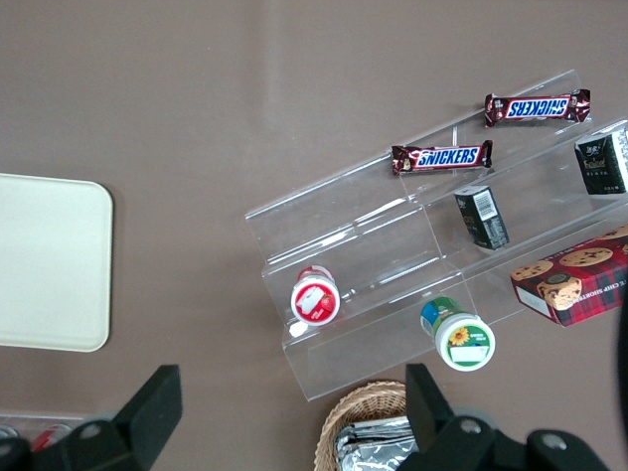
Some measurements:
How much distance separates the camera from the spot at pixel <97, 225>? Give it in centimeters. Roughly 58.5 cm
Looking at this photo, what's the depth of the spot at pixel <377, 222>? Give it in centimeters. Roughly 57.4 cm
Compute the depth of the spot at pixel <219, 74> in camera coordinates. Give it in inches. Roughly 22.0 in
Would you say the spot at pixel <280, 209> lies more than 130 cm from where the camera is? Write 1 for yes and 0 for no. 0
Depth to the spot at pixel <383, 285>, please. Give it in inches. Roughly 23.2 in
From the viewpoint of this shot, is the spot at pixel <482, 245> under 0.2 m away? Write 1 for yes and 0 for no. 0
